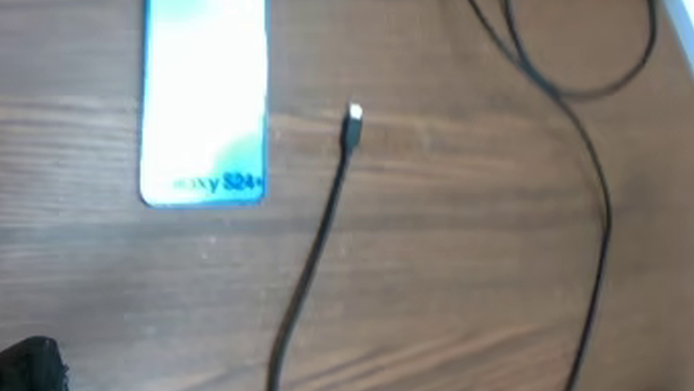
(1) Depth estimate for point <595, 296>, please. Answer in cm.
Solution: 55.2 centimeters, roughly.
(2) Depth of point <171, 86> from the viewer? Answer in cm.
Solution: Depth: 40.2 centimeters.
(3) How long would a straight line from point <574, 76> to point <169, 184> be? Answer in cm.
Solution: Roughly 34.6 centimeters in a straight line.
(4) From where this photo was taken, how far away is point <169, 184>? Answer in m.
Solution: That's 0.403 meters.
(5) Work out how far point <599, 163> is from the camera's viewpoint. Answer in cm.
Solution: It's 55.8 centimeters away.
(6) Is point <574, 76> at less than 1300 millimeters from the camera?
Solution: Yep
